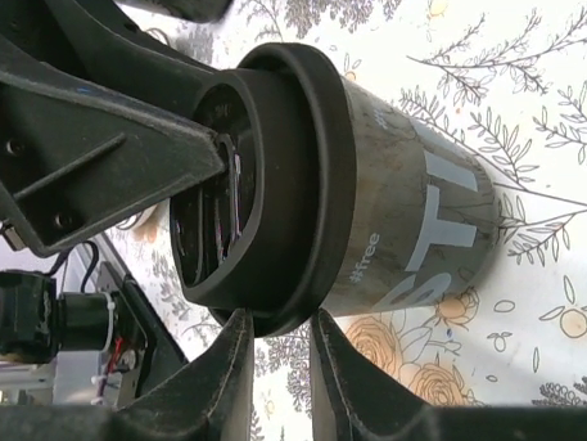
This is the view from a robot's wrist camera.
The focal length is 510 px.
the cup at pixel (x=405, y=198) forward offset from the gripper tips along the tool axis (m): 0.026
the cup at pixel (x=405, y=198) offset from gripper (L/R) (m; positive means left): -0.035
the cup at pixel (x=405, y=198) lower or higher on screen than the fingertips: higher
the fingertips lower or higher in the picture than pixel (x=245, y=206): lower
